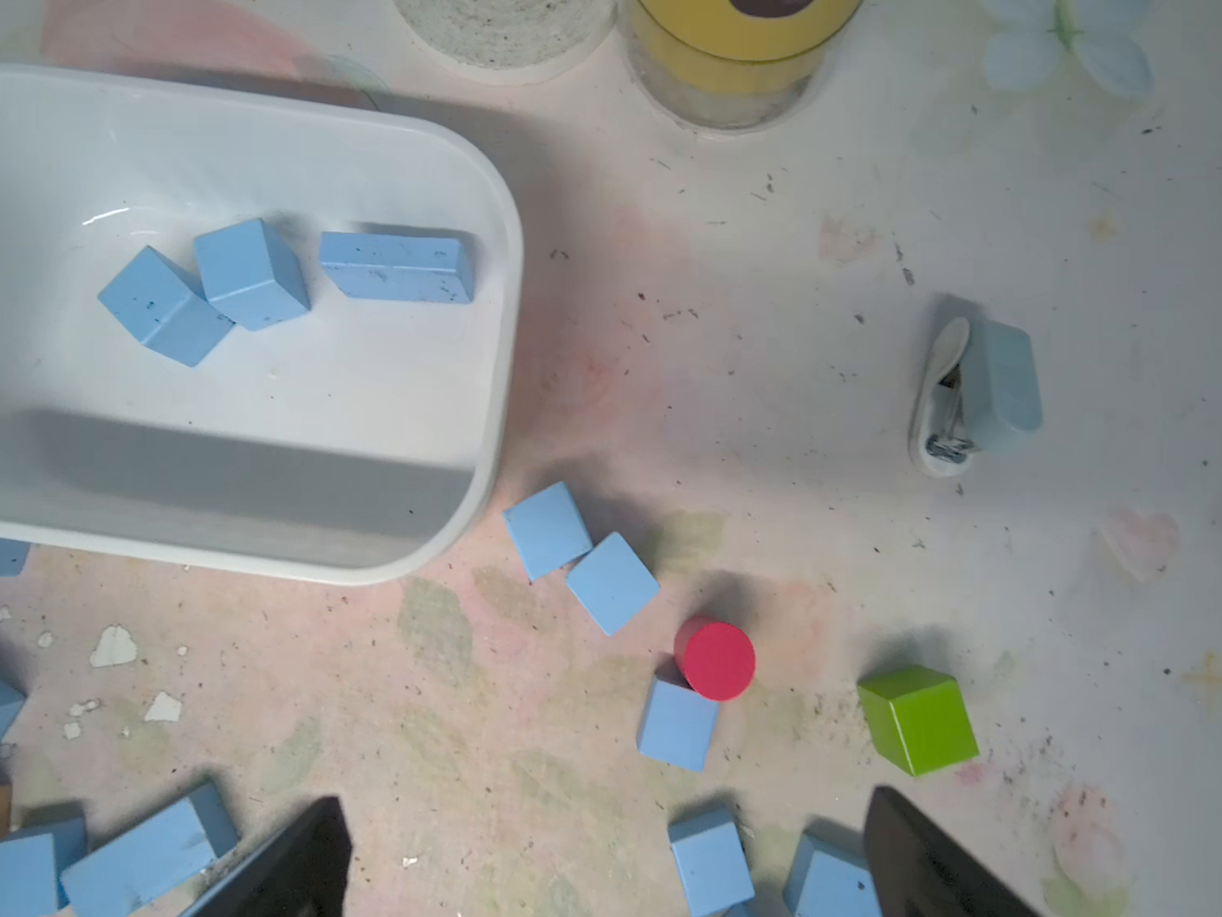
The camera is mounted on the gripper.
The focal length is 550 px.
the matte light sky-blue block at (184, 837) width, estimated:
2.9 centimeters.
